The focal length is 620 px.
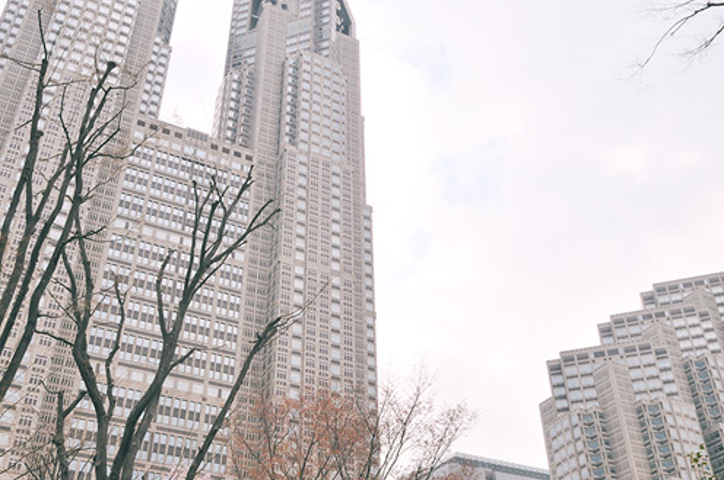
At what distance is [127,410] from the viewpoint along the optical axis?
62.0m

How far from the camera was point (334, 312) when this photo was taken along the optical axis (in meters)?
79.7

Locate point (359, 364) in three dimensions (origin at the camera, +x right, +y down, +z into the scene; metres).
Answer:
(-0.36, 15.51, 77.61)

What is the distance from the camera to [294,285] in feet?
260

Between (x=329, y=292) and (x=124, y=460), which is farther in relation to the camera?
(x=329, y=292)

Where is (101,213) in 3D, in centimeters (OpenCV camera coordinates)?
(-3192, -318, 7473)

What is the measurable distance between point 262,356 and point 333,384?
33.7 ft

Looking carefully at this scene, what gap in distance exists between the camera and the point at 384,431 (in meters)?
14.1

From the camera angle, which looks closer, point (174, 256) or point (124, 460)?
point (124, 460)

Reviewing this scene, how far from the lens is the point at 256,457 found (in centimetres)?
1334

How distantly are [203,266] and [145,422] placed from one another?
1.27 m

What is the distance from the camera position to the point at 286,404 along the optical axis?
722 inches

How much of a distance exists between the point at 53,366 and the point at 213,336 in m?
18.7

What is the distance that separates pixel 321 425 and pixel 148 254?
63.0 meters

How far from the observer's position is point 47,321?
211 feet

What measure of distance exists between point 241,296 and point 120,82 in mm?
75442

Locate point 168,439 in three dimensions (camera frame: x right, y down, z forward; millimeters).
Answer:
(-20555, 21210, 65297)

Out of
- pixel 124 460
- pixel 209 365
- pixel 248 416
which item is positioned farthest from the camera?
pixel 209 365

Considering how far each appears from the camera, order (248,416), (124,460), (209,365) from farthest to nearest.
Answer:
(209,365), (248,416), (124,460)

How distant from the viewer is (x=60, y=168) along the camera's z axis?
473 centimetres

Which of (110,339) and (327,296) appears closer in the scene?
(110,339)

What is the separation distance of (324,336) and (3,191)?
39980 mm

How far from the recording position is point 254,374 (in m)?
78.3
